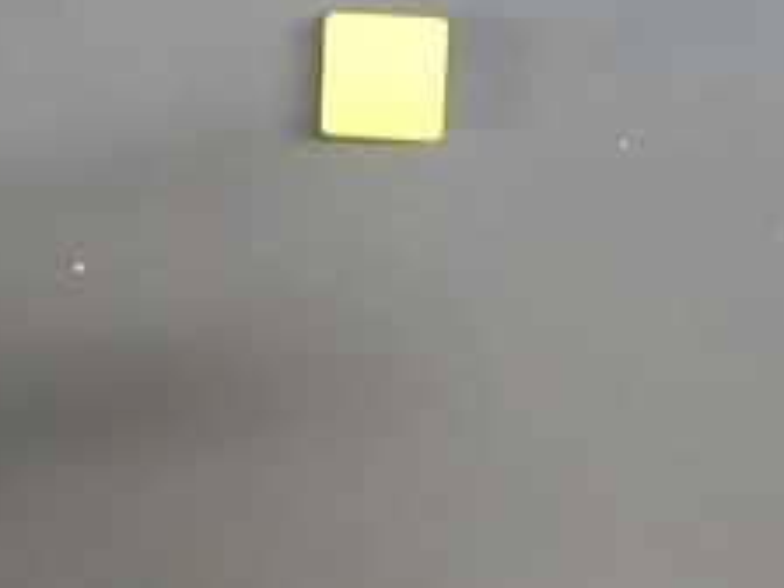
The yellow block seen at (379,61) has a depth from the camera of 54.7 cm.
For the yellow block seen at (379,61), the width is 4.9 cm.
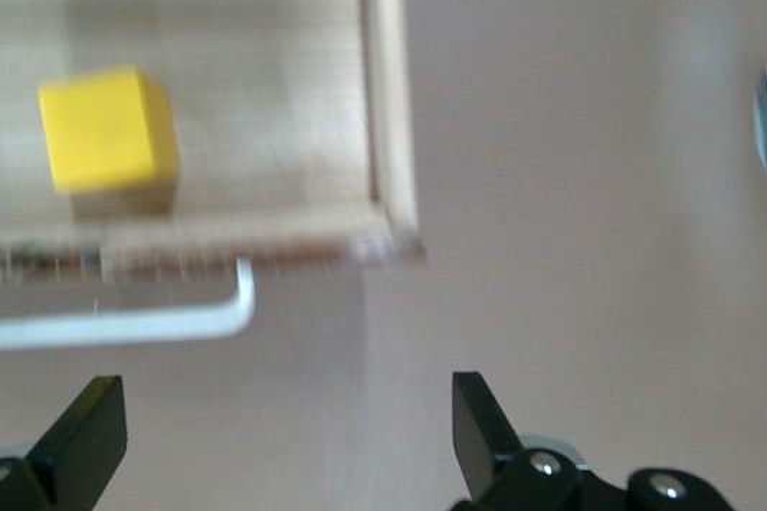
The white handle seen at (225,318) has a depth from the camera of 27.3 cm.
